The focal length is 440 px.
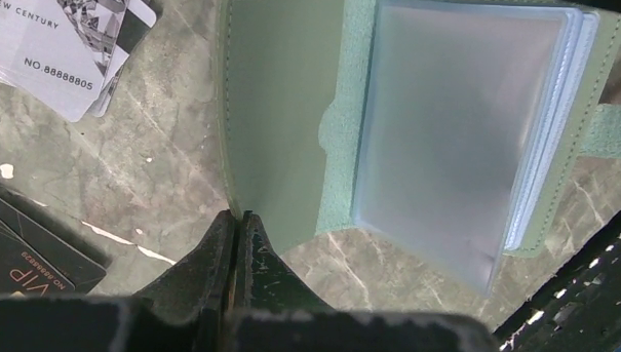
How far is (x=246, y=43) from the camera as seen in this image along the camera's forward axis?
0.128 metres

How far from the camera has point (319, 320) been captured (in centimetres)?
3.3

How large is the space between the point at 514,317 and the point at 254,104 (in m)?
0.198

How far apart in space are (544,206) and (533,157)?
0.023 m

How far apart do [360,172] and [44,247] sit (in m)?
0.143

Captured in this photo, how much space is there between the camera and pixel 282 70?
0.471 feet

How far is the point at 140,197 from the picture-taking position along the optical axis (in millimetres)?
188

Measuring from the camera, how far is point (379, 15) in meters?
0.164

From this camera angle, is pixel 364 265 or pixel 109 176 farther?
pixel 364 265

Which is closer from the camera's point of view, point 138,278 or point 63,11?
point 63,11

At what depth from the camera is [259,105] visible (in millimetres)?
139

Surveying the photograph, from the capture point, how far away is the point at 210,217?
0.648 feet

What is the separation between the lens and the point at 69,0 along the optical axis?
0.142 m

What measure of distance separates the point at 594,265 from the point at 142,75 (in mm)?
238

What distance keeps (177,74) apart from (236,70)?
0.052 meters

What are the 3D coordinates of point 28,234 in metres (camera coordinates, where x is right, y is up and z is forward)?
(-0.123, -0.026, 0.180)

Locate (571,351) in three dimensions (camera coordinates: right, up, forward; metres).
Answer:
(0.146, -0.099, 0.268)

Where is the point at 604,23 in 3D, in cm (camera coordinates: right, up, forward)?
(8.0, 4.2, 13.0)

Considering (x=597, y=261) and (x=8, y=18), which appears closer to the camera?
(x=8, y=18)

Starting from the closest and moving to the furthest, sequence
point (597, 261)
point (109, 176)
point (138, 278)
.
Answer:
point (109, 176) < point (138, 278) < point (597, 261)

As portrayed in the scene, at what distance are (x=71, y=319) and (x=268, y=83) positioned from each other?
0.116m

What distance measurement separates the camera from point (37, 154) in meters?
0.173

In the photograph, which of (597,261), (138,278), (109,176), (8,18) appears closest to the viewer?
(8,18)
